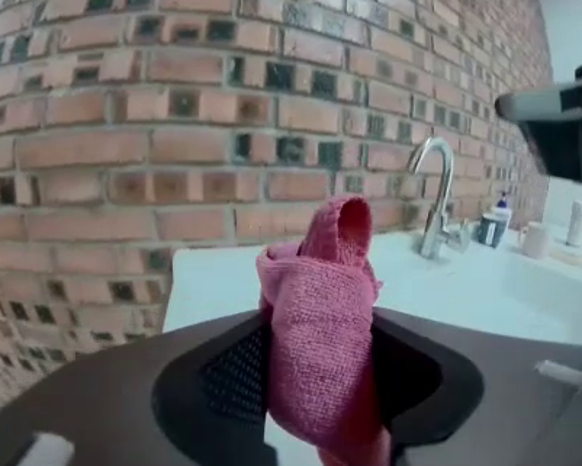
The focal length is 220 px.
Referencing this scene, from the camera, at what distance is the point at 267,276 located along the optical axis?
87mm

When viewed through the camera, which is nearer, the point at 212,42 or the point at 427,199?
the point at 212,42

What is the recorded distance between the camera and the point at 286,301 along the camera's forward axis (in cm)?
7.6

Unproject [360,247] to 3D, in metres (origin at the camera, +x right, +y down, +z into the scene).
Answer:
(0.027, 0.006, 0.083)

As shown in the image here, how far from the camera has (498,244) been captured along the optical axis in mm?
494

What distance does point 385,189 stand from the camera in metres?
0.429

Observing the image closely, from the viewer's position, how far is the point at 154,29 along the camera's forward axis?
0.217 metres

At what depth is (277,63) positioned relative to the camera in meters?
0.287

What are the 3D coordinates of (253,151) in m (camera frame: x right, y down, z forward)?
(-0.061, -0.127, 0.329)

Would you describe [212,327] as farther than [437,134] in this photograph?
No

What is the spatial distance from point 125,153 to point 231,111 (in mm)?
173

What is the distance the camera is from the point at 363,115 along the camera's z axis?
358 mm

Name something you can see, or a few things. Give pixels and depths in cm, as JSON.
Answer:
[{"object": "pink woven cloth", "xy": [321, 324], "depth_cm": 7.0}]

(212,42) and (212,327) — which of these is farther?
(212,42)

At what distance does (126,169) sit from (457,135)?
0.723 meters

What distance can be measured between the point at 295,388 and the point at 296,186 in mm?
330

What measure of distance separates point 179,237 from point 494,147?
0.909 metres

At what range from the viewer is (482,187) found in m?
0.546
